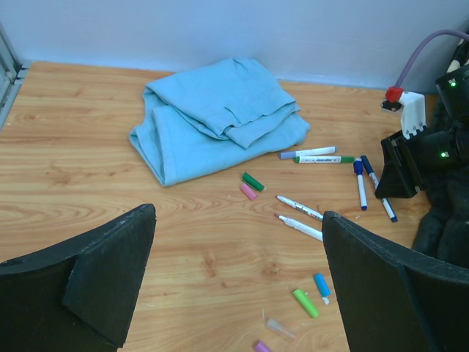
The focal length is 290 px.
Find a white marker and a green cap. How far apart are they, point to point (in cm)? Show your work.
White marker: at (292, 223), depth ≈ 44.7 cm
Green cap: at (308, 306), depth ≈ 37.8 cm
Difference in the image plane ≈ 10.0 cm
Depth difference = 44.7 − 37.8 = 6.9 cm
Distance = √(difference in the image plane² + depth difference²) = √(10.0² + 6.9²) = 12.1 cm
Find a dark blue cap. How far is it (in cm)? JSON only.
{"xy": [365, 160], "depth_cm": 54.7}
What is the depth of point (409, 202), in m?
0.526
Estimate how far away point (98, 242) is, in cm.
9.3
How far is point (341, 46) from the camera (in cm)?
63.4
